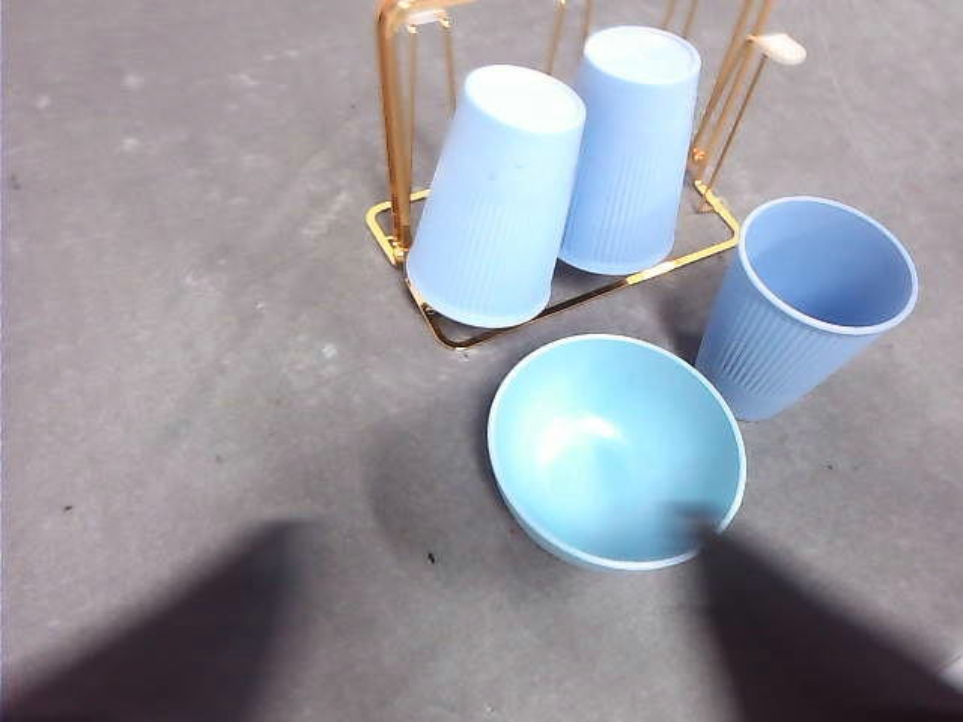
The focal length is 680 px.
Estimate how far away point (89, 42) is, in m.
0.55
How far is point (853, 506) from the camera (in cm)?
37.4
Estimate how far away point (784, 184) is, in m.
0.52
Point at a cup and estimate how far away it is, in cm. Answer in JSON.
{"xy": [817, 282], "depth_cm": 36.8}
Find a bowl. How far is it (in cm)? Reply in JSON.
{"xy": [613, 439], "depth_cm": 37.4}
